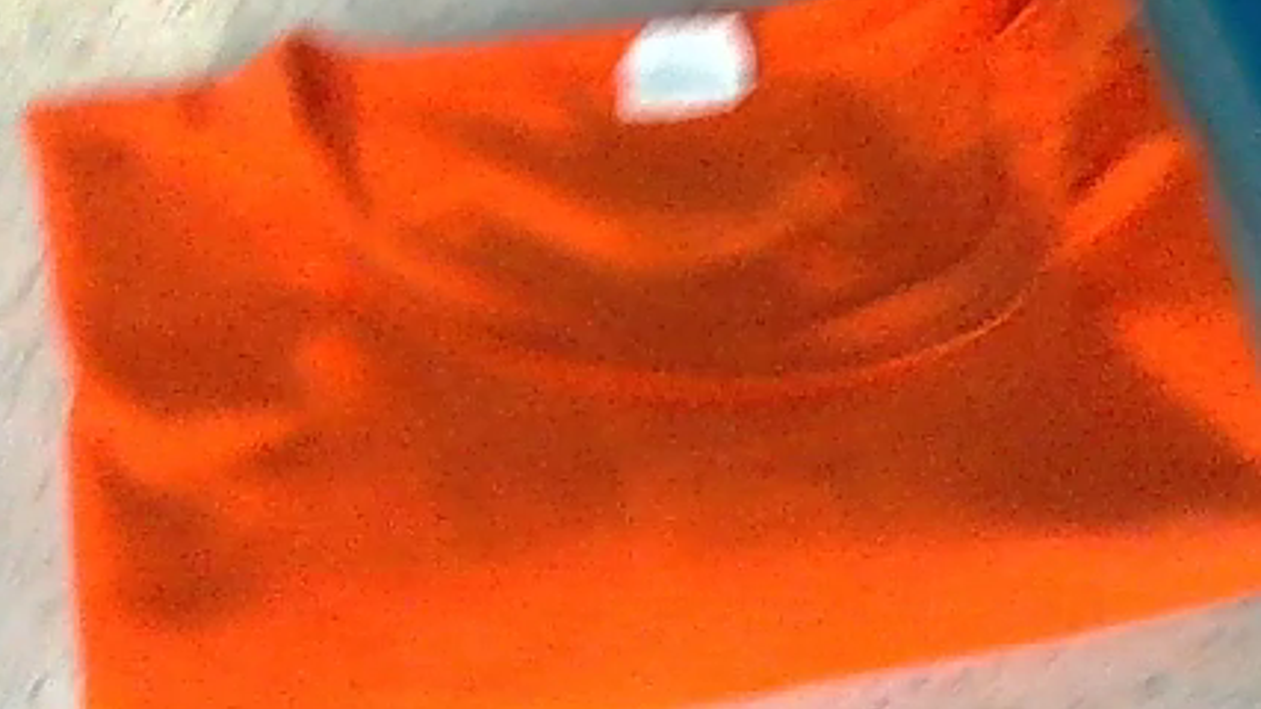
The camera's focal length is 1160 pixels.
Accounting for perspective, the smaller of the small white label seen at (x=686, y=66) and the bright orange soft-cloth t-shirt seen at (x=509, y=415) is the small white label.
Vertical direction of the small white label from the bright orange soft-cloth t-shirt seen at (x=509, y=415) in the frame: up
